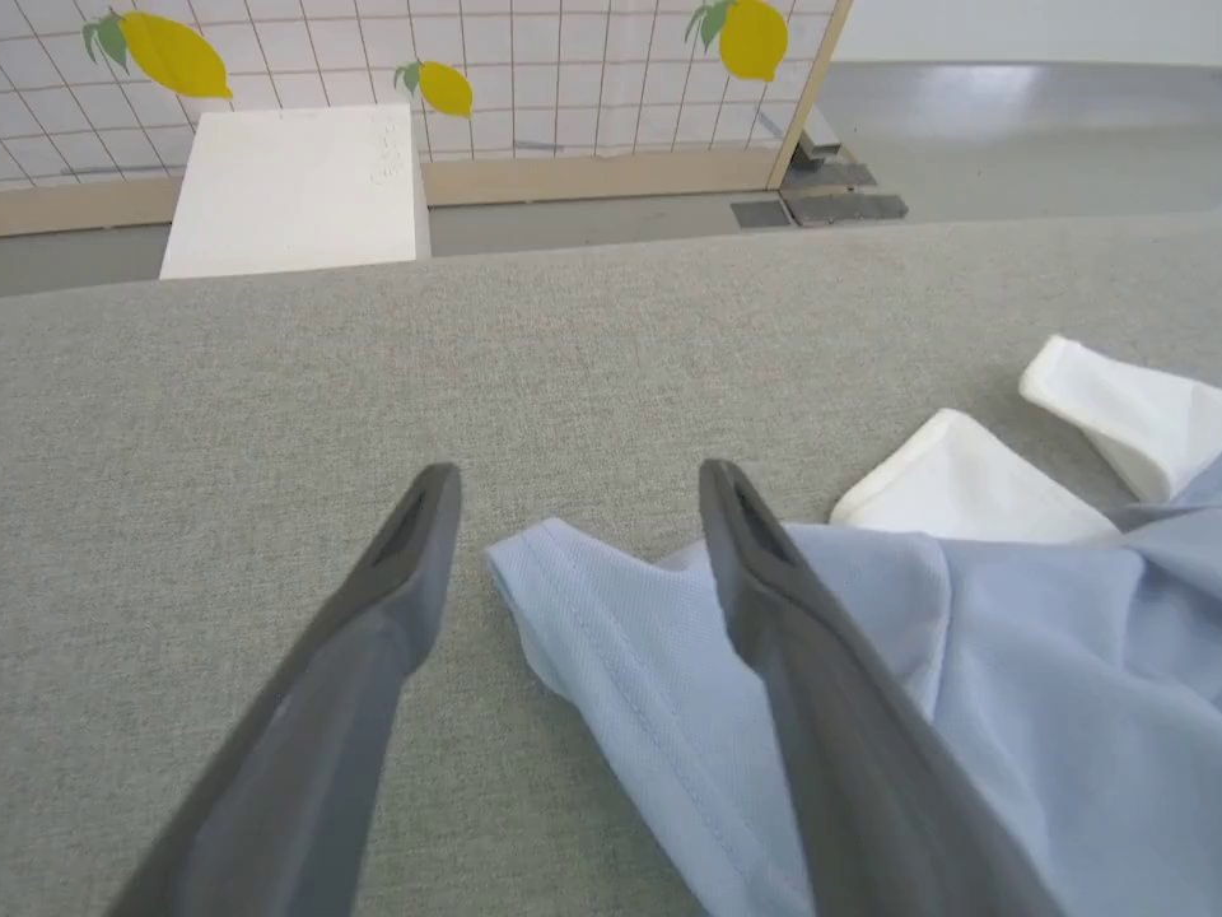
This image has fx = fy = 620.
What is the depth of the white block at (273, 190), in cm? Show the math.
True size ≈ 23.3 cm
Endpoints: (180, 195), (420, 184)
Apparent size = √((420 − 180)² + (195 − 184)²) = 240 px
Depth = focal length × true size ÷ apparent size = 620 × 23.3 ÷ 240 = 60.2 cm
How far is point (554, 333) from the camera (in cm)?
24.3
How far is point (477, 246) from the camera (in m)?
0.79
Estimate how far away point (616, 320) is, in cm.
24.9
